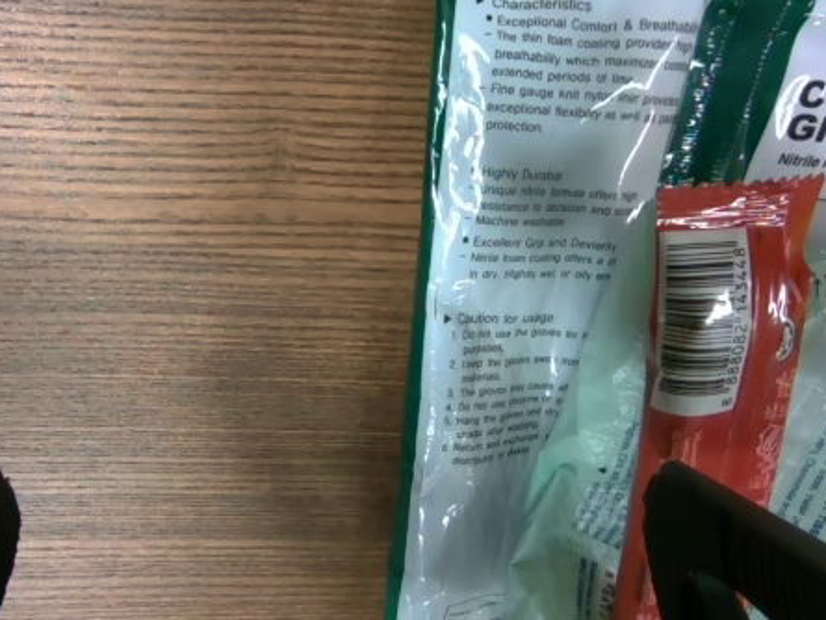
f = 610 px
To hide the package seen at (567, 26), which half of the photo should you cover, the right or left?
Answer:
right
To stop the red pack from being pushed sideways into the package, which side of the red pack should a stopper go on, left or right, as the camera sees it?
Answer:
left
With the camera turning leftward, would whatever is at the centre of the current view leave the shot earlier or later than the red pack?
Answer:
later
